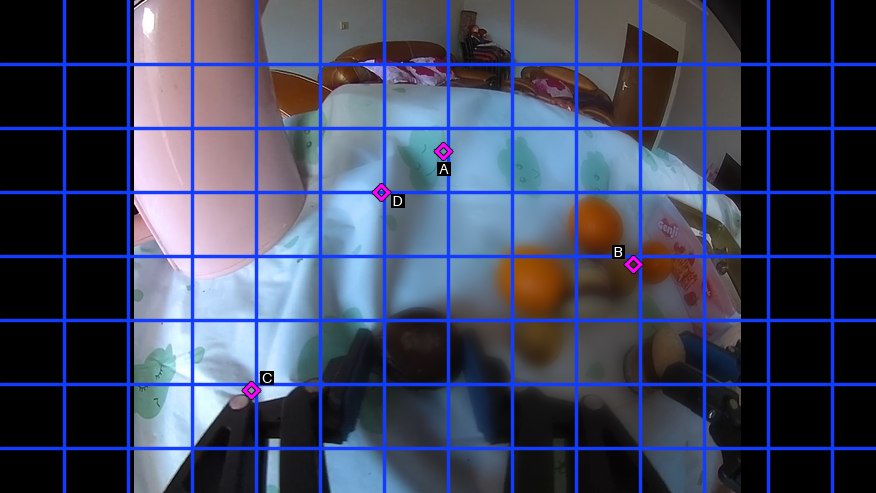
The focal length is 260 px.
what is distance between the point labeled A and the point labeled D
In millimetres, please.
78
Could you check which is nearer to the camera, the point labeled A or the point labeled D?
point labeled D
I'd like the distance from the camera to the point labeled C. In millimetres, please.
85
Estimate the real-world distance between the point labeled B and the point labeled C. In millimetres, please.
278
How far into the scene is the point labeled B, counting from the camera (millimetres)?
179
